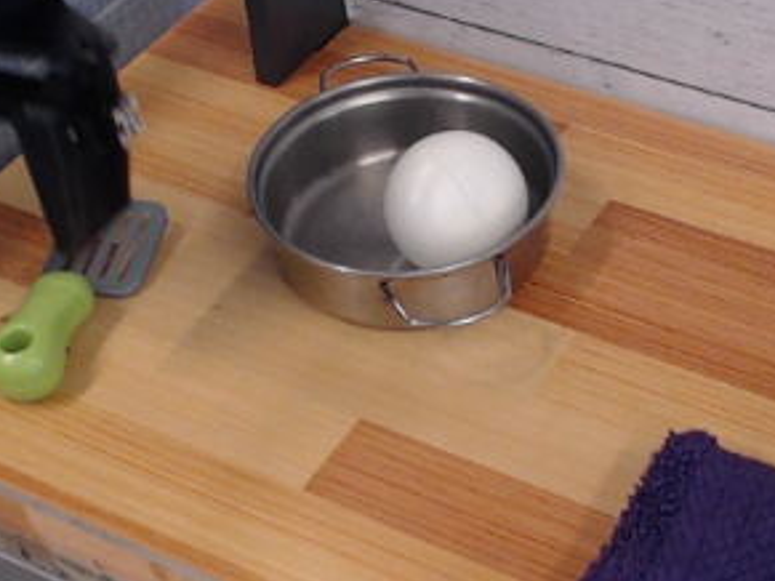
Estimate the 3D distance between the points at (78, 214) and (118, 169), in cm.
2.2
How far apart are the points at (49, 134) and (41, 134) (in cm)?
0.3
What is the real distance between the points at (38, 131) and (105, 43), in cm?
3.0
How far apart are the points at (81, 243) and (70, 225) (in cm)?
0.7
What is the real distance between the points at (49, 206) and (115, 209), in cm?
2.6
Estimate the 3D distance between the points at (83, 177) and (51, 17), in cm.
4.5
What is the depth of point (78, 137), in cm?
42.2
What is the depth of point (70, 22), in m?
0.42
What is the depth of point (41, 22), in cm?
41.7
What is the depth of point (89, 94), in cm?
42.2
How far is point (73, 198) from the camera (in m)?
0.43
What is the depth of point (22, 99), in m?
0.43
